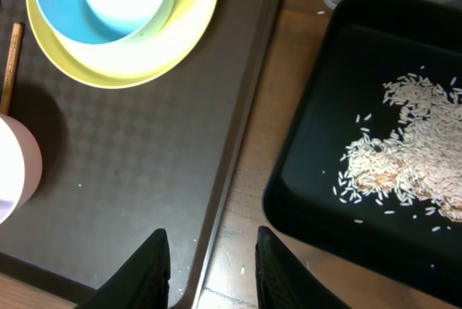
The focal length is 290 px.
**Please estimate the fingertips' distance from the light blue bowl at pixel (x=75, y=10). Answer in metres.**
0.263 m.

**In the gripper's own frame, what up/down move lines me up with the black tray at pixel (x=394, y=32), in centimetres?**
Up: 5.8 cm.

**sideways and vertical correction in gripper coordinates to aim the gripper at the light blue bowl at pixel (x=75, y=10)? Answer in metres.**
Left: 0.122 m, up: 0.075 m.

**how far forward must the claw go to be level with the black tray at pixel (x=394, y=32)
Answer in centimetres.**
17.5 cm.

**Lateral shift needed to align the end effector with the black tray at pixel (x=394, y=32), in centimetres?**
Right: 14.9 cm.

